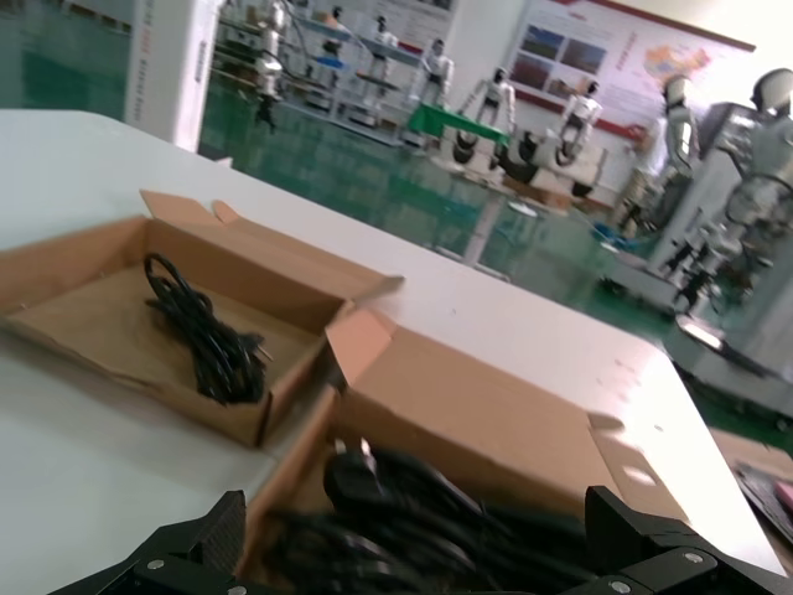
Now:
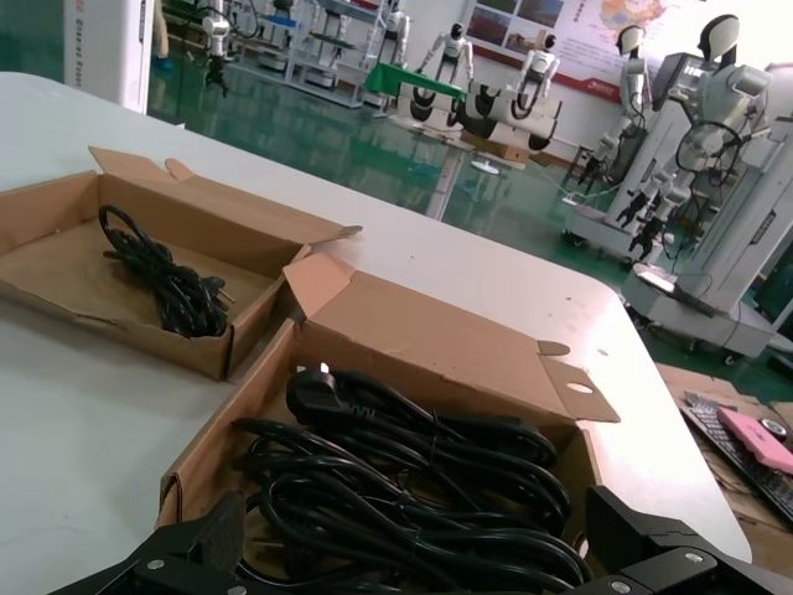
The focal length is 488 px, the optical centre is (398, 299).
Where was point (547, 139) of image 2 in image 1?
[590, 186]
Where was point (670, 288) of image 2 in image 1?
[717, 344]
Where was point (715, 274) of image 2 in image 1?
[767, 332]
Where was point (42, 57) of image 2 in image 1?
[106, 91]
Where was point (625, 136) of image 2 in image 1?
[669, 185]
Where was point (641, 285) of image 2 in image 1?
[685, 339]
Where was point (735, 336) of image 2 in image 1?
[788, 400]
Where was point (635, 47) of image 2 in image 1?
[681, 97]
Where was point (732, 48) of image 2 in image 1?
[786, 101]
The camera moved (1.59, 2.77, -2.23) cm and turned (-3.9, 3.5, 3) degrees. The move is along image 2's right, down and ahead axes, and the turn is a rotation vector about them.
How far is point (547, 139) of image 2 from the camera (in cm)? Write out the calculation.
Match in image 1: (590, 186)
Lens distortion: small
Without the rotation = (590, 186) rotated by (3.9, -3.5, -3) degrees = (553, 144)
Shift in x = 553 - 547 = 6 px, too small to triangulate
Depth ≈ 168.2 cm
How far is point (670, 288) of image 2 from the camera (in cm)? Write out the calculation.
Match in image 1: (717, 344)
Lens distortion: small
Without the rotation = (717, 344) rotated by (3.9, -3.5, -3) degrees = (676, 294)
Shift in x = 676 - 670 = 6 px, too small to triangulate
Depth ≈ 207.2 cm
